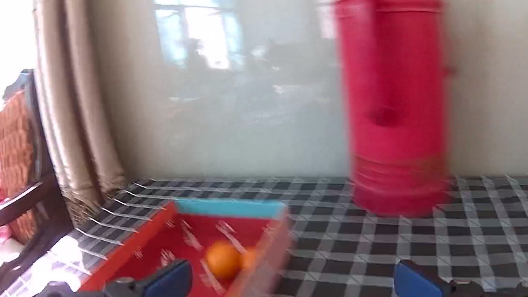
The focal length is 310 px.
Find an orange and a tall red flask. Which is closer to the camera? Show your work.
Orange: at (223, 258), depth: about 32.5 cm
Tall red flask: at (389, 14), depth: about 29.4 cm
Compare the depths: 29.4 < 32.5
Answer: tall red flask
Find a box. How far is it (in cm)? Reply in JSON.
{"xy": [186, 222], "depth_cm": 41.9}
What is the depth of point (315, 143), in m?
0.554
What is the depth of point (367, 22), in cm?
28.3
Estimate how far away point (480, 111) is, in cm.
43.5
